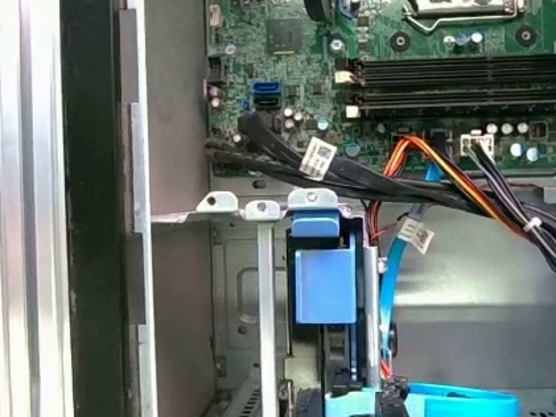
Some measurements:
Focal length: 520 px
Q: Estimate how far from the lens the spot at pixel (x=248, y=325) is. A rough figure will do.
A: around 14 inches
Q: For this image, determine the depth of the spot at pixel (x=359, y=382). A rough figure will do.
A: around 7 inches
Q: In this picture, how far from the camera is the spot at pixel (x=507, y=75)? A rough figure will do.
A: around 12 inches
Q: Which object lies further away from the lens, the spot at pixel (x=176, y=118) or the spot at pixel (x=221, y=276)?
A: the spot at pixel (x=221, y=276)
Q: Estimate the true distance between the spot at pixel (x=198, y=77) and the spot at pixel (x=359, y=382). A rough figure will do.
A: around 8 inches
